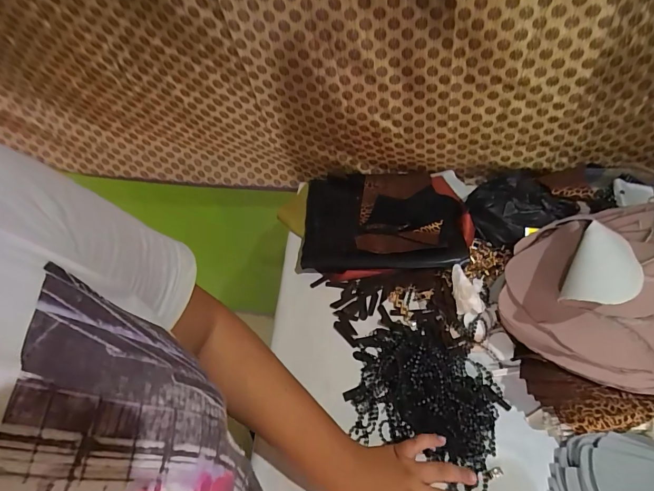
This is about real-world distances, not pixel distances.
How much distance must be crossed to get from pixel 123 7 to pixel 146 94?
0.482ft

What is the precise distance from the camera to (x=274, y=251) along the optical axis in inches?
39.47

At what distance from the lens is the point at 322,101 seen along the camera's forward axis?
57.7cm

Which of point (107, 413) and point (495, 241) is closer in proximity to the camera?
point (107, 413)

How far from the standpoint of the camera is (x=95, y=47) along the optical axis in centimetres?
57.3

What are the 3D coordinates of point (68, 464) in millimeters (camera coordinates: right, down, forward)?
(-99, 84, 142)

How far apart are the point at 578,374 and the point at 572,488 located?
0.119 meters

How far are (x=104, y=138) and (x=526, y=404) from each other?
874 mm

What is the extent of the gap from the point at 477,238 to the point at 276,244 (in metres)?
0.561

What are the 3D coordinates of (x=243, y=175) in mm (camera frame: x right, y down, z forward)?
(-180, -151, 787)

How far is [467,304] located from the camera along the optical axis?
48.8 cm

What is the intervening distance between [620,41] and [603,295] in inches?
12.39

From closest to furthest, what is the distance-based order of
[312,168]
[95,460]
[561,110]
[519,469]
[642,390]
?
[95,460]
[642,390]
[519,469]
[561,110]
[312,168]

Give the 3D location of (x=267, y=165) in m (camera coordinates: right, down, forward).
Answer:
(-0.123, -0.169, 0.766)

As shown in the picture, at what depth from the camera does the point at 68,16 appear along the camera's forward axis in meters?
0.539

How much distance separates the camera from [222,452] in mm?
208

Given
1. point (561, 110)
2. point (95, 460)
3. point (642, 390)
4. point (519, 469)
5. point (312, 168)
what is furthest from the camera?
point (312, 168)

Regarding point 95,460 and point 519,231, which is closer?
point 95,460

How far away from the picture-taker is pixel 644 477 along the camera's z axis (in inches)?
14.82

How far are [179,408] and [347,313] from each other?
0.352 metres

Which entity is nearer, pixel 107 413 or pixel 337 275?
pixel 107 413

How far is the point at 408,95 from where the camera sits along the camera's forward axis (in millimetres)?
545

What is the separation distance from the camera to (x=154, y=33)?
1.780ft
